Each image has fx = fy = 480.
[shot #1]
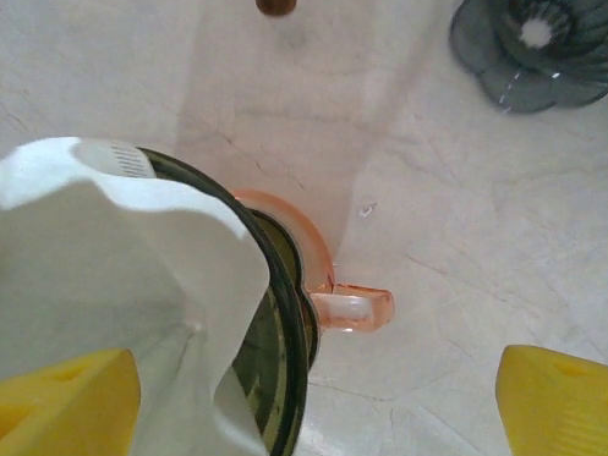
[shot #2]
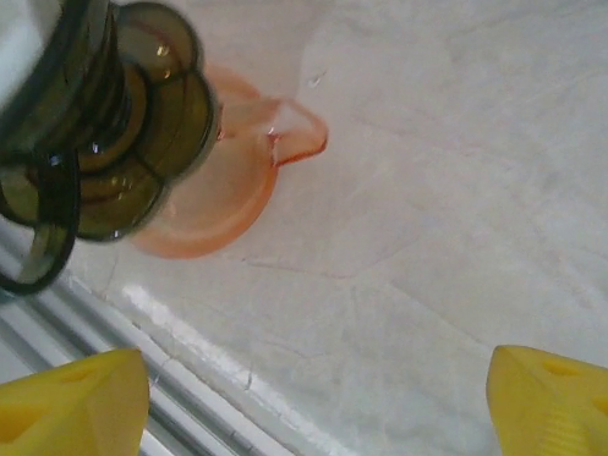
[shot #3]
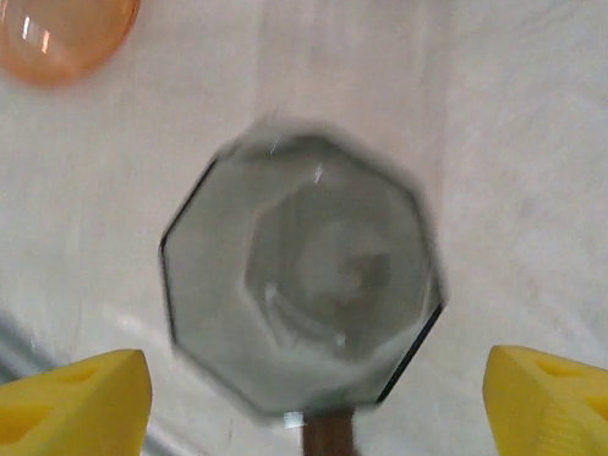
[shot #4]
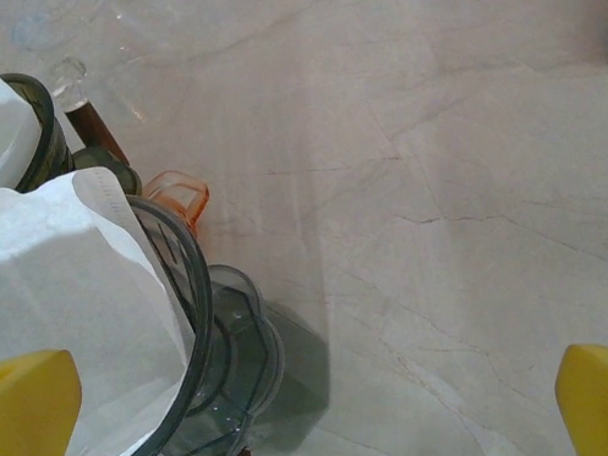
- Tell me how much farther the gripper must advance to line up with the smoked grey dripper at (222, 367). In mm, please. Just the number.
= 93
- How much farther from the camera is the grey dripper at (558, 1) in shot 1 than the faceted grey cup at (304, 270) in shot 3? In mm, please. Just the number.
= 121
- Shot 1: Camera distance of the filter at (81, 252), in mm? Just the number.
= 125
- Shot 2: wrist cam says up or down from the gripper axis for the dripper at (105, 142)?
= up
